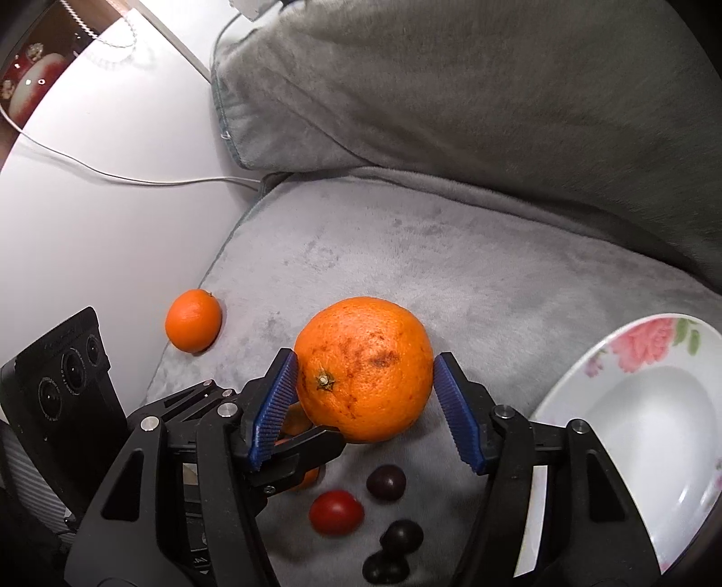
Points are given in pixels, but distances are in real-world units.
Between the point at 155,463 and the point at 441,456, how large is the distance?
0.140 metres

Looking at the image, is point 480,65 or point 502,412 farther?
point 480,65

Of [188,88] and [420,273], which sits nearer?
[420,273]

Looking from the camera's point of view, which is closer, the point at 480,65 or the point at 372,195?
the point at 480,65

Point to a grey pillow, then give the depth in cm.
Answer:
(474,81), 10.9 cm

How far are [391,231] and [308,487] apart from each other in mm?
208

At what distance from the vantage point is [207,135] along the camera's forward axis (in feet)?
0.976

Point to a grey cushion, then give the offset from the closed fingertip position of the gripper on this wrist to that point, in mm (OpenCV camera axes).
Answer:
(361, 244), offset (-2, -72, 107)

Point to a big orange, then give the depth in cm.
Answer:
[365,366], 10.5 cm

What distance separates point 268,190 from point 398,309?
319 mm

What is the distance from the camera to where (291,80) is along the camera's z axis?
0.197m

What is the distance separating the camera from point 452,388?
92 mm

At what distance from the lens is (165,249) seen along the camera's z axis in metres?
0.312

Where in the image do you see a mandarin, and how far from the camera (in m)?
(193, 320), 0.256 m

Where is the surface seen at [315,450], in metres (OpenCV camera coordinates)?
(-0.019, 0.068, 0.098)

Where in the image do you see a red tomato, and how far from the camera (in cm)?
(336, 513), 11.9 cm

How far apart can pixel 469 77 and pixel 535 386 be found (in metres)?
0.171

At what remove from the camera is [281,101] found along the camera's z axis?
9.39 inches

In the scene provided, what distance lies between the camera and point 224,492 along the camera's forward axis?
0.044 m

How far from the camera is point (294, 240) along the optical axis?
0.939ft

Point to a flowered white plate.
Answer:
(650, 406)

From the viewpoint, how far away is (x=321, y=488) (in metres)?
0.150

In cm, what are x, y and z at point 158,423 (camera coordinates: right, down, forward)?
(-6.4, 4.4, 6.2)
